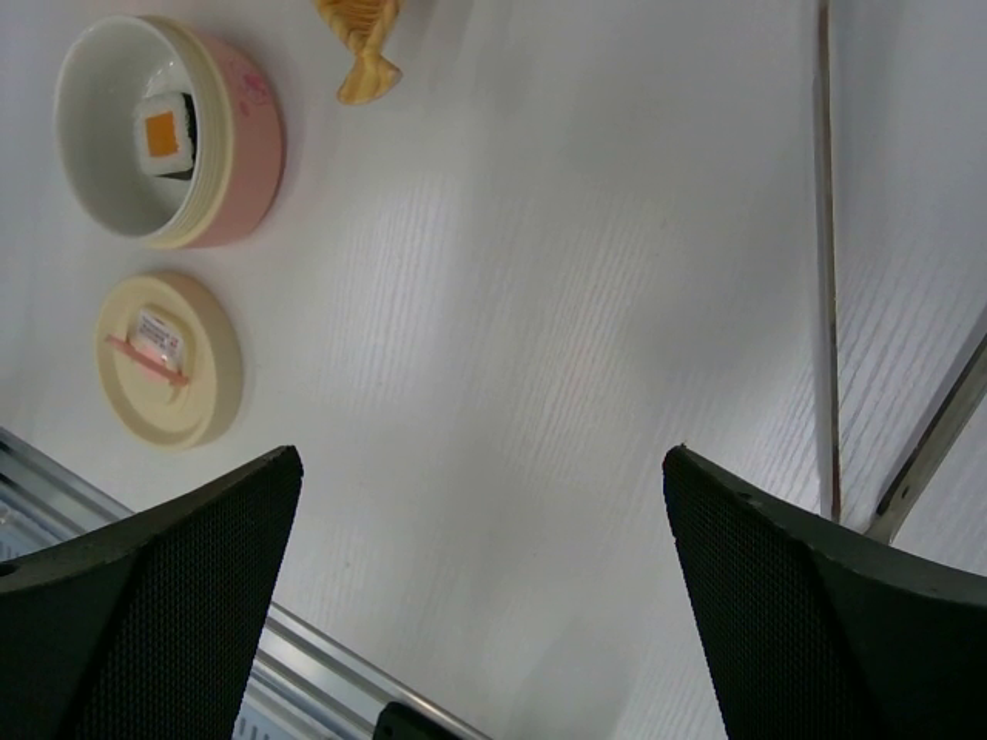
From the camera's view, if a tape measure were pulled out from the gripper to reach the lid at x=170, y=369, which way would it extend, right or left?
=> left
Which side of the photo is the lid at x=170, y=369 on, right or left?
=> left
